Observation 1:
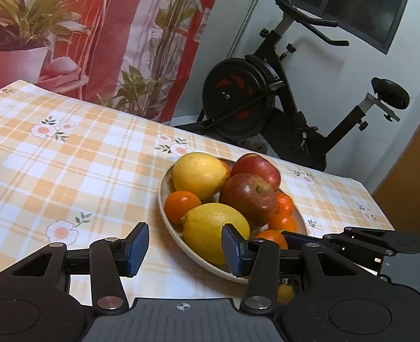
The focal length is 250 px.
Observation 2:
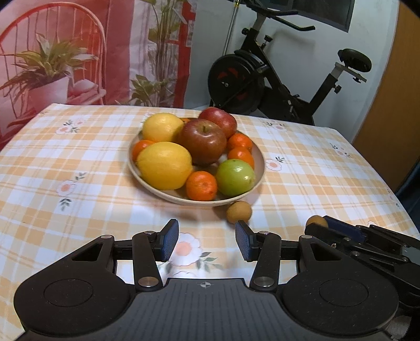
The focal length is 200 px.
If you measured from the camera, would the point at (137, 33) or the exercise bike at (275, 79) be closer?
the point at (137, 33)
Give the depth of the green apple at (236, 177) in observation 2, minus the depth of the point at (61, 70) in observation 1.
-0.268 m
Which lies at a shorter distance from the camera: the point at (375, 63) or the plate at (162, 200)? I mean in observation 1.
the plate at (162, 200)
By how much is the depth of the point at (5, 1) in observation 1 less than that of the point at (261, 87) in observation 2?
0.892 m
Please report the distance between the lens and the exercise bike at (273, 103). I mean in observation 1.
about 1.280 m
